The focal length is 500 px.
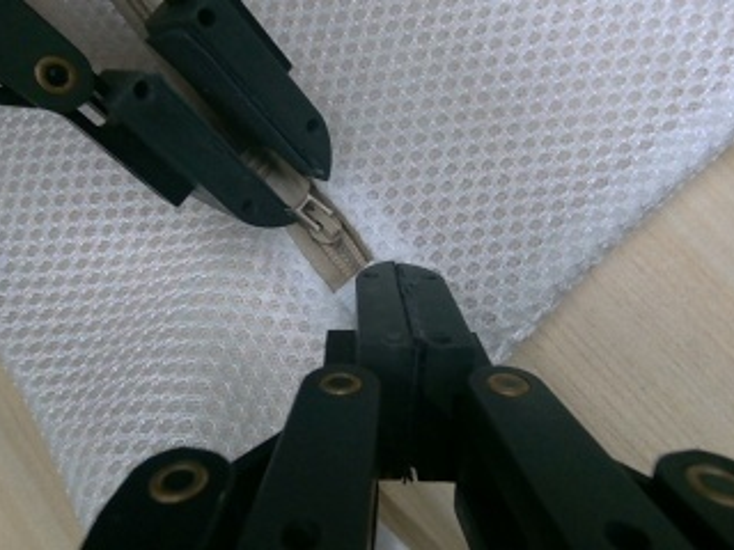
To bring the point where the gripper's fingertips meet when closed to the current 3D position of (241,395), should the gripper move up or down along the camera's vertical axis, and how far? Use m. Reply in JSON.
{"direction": "down", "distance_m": 0.019}

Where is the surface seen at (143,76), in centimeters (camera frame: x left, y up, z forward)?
(3.3, 2.9, 7.2)

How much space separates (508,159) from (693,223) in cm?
4.4

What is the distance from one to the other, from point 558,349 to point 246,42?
8.9 cm

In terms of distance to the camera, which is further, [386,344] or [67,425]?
[67,425]

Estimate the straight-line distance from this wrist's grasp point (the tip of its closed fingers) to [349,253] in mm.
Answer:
15

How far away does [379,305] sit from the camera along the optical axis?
0.08 meters

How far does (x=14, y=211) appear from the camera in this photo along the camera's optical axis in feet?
0.39

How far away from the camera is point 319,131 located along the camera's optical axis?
95mm

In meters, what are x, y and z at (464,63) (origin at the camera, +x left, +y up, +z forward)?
(-0.023, 0.050, 0.117)

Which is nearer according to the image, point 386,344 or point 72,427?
point 386,344

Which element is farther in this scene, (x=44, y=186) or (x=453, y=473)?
(x=44, y=186)

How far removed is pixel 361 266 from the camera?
0.11m

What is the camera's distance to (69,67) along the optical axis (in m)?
0.07

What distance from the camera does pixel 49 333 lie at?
4.52 inches

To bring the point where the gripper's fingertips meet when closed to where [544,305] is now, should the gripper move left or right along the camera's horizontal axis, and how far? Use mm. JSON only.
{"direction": "right", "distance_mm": 33}

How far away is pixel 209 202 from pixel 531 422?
0.07m

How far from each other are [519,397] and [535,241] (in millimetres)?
58

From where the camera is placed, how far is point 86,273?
0.379ft

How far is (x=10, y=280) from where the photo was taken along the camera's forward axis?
0.12 m

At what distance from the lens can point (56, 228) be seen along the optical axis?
11.7 cm

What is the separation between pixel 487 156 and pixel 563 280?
1.28 inches

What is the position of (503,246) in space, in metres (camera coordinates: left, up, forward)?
(-0.030, 0.006, 0.111)

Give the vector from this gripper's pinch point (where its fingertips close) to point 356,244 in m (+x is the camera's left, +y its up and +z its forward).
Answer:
(0.008, 0.013, 0.001)

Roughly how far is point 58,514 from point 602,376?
128 mm
